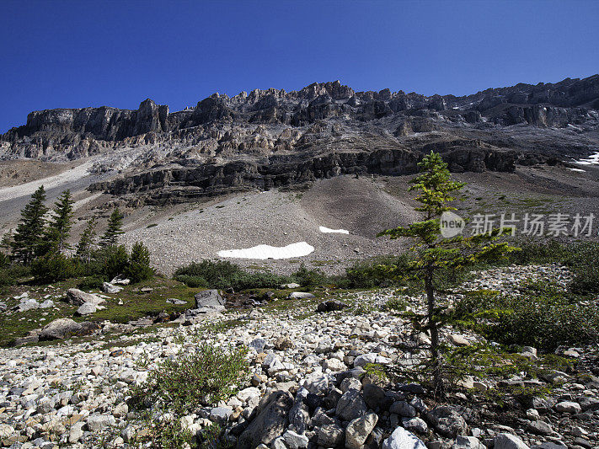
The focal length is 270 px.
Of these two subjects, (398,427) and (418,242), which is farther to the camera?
(418,242)

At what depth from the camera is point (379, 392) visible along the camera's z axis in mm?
3847

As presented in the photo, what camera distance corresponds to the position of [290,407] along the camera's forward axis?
3.97m

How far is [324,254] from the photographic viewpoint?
40477 mm

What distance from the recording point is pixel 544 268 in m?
14.5

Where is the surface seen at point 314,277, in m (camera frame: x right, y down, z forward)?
(1.19, 4.43, 22.59)

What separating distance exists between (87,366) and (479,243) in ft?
29.8

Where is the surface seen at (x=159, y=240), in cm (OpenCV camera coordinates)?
(-2138, 249, 4051)

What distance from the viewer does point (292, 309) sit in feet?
44.0

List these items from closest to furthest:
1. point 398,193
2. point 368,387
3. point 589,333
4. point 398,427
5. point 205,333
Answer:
point 398,427 → point 368,387 → point 589,333 → point 205,333 → point 398,193

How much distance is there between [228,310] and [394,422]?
12.1 metres

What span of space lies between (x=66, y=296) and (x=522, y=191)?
85.5m

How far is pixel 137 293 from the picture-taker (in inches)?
709

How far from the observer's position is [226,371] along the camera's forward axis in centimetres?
514

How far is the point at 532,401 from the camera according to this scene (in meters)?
3.88

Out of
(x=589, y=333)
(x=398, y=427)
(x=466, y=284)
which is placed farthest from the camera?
(x=466, y=284)

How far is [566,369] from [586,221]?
131ft

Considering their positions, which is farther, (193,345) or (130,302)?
(130,302)

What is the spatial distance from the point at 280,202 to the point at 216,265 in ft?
137

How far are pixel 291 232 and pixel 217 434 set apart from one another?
147ft

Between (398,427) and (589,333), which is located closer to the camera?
(398,427)

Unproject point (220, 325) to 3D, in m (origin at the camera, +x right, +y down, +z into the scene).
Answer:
(-2.96, 3.76, 9.96)

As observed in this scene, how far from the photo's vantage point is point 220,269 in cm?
2660
